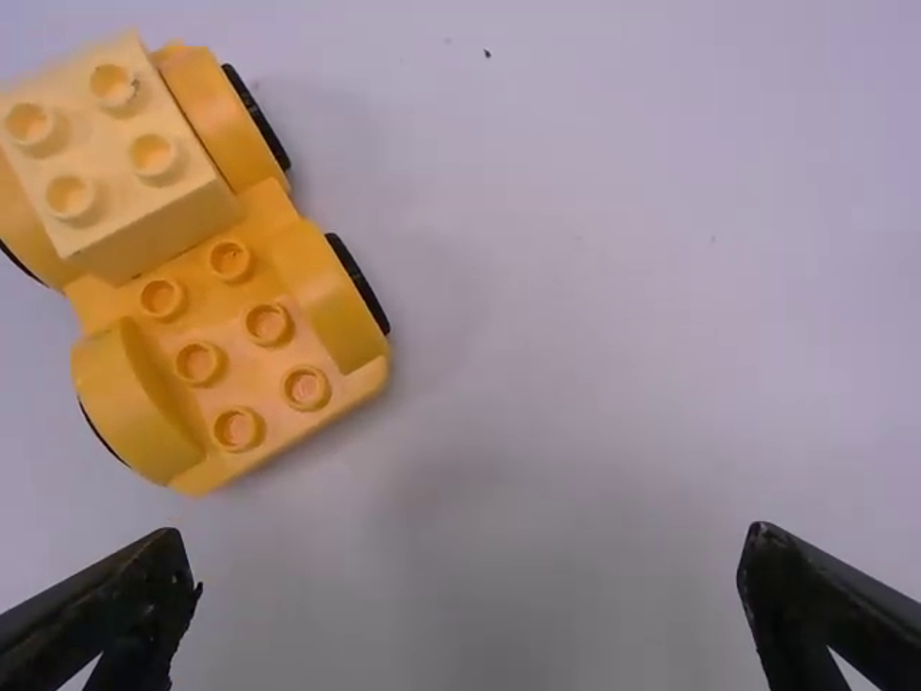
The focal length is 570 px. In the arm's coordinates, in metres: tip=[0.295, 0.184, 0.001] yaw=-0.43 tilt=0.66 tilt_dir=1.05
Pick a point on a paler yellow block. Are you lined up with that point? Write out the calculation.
Paler yellow block: at (117, 160)
Going straight down, the gripper lands at: (455, 533)
Offset right in the image ≈ -0.065 m
Offset up in the image ≈ 0.072 m
Image right, in the arm's axes = (cos(yaw), sin(yaw)) = (cos(-0.43), sin(-0.43)) = (0.909, -0.417)
Image up, in the arm's axes = (-sin(yaw), cos(yaw)) = (0.417, 0.909)
Move = offset right × image right + offset up × image up = -0.065 × (0.909, -0.417) + 0.072 × (0.417, 0.909) = (-0.029, 0.093) m
New position = tip + move = (0.295, 0.184) + (-0.029, 0.093) = (0.266, 0.277) m
Length of the move = √((-0.029)² + 0.093²) = 0.097 m
Lined up (within 0.02 m)? 0.097 ≥ 0.02, so no
